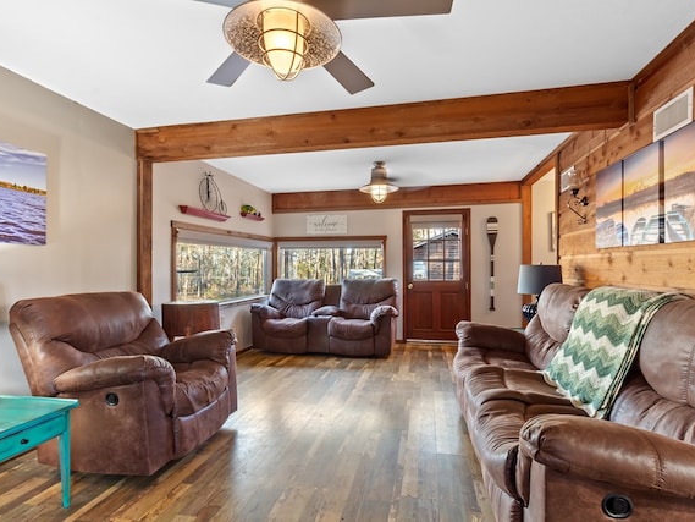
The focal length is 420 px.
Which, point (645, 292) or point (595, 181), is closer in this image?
point (645, 292)

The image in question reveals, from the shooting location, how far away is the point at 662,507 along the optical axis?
120 centimetres

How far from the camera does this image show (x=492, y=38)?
7.45 ft

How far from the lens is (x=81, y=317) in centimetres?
260

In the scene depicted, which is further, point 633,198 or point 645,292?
point 633,198

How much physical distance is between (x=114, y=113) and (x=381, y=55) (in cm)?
223

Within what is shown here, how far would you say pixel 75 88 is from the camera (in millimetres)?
2831

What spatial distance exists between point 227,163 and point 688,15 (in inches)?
166

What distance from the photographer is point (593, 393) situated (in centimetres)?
209

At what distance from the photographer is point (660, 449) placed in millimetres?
1214

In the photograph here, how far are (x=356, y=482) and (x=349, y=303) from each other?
3.77 metres

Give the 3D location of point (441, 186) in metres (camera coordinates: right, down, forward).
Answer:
(1.42, -1.13, 6.38)

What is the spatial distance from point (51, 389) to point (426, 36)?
2.81 m

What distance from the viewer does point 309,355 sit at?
553cm

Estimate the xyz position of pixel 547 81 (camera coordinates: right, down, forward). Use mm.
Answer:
(1324, -1190, 2819)

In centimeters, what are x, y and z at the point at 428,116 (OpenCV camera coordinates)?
(59, -107, 312)

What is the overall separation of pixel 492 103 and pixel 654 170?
3.57 ft

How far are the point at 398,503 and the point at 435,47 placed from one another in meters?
2.41

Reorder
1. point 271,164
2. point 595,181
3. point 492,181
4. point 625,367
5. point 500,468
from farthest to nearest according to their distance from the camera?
point 492,181
point 271,164
point 595,181
point 625,367
point 500,468

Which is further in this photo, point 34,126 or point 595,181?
point 595,181

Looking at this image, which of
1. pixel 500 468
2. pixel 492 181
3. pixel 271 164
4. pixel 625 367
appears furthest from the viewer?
pixel 492 181

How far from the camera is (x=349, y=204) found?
670cm

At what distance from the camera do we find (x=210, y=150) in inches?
140
